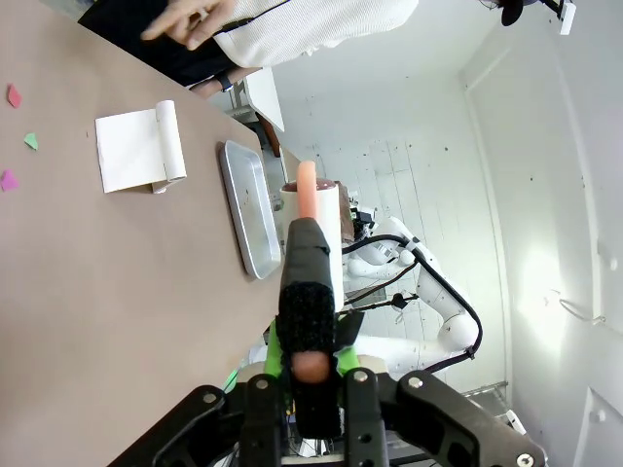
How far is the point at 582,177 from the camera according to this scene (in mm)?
2167

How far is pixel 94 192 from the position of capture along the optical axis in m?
0.369

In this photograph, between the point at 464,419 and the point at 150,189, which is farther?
the point at 150,189

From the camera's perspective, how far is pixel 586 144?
6.634ft

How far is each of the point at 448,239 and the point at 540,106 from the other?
6.637 ft

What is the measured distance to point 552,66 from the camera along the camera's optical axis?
7.060 feet

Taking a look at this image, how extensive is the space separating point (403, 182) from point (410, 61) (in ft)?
4.884

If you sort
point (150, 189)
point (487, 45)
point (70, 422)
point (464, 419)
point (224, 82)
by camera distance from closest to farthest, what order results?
point (464, 419), point (70, 422), point (150, 189), point (224, 82), point (487, 45)

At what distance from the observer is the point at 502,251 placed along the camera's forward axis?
395.5 centimetres

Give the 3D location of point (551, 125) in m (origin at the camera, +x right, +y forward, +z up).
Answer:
(2.012, 2.431, 1.092)

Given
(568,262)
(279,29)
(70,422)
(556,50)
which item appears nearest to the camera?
(70,422)

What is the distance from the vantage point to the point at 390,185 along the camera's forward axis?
4.177 metres

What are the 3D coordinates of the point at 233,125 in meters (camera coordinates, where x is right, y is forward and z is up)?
(-0.246, 0.958, 0.365)

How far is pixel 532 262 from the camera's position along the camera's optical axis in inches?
126.84

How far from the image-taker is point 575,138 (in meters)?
2.136

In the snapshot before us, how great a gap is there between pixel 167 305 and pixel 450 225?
4096 millimetres

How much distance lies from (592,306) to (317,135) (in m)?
3.560

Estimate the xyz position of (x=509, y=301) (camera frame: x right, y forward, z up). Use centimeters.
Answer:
(238.2, 390.4, -61.4)

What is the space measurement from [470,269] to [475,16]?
9.672 feet

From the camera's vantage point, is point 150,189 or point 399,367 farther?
point 399,367

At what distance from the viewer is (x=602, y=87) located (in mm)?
1649

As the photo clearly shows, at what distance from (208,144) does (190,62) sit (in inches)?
7.80
